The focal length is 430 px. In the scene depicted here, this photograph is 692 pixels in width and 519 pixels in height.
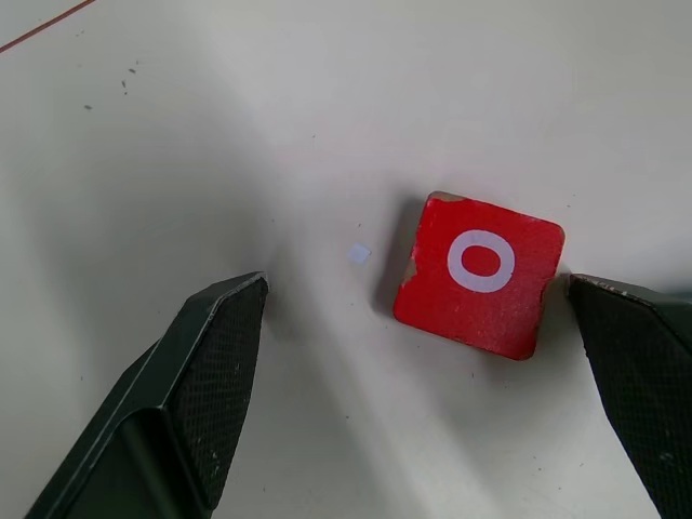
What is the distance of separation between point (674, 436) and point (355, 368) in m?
0.068

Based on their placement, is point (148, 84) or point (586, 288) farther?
point (148, 84)

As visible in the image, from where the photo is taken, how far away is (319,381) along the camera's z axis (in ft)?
0.370

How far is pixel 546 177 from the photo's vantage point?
0.118 metres

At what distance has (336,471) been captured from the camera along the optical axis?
10.9 centimetres

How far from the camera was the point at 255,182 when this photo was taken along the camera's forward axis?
122 millimetres

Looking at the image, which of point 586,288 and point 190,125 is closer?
point 586,288

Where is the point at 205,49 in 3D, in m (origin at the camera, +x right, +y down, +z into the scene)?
(-0.041, -0.064, 0.130)

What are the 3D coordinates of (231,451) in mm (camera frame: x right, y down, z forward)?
(-20, 35, 77)

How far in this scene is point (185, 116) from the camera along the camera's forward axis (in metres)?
0.126

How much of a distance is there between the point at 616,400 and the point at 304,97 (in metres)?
0.108

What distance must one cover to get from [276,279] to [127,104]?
71mm

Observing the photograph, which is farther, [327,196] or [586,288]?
[327,196]

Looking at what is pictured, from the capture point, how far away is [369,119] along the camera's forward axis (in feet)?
0.409

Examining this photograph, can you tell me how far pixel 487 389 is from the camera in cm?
11.1

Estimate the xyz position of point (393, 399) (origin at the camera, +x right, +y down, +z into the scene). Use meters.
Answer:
(0.014, 0.037, 0.112)

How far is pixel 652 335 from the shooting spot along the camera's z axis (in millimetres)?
70

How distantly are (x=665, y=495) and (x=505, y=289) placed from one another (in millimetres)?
47

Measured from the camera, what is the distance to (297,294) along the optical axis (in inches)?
4.57

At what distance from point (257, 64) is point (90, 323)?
0.089 meters

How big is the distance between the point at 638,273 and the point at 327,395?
0.089m
